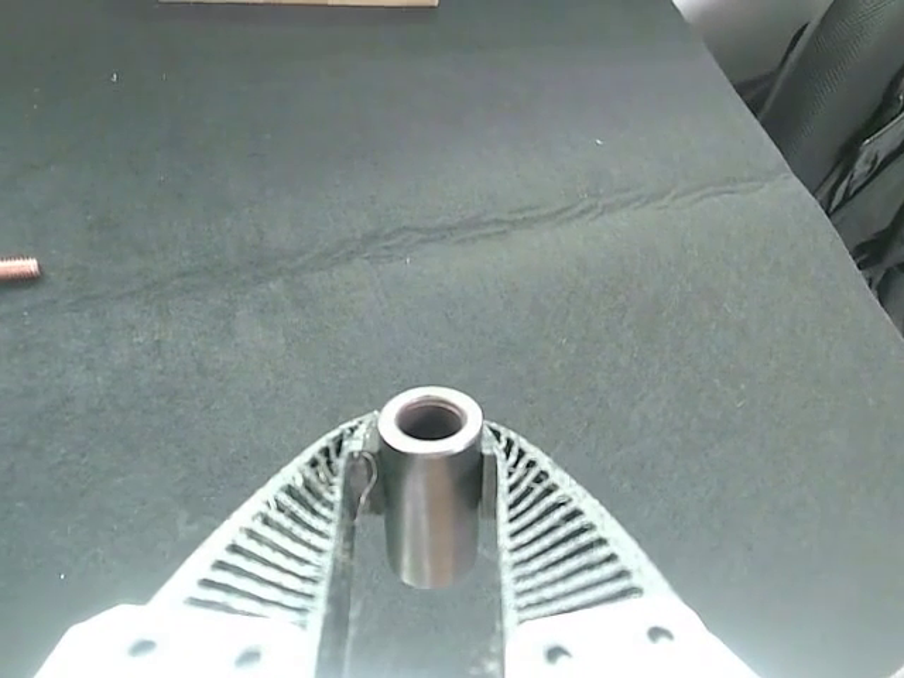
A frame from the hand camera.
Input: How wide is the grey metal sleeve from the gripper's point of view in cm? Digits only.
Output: 1.9
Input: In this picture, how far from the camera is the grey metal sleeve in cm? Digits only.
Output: 12.2
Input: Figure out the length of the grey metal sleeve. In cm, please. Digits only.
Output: 4.3
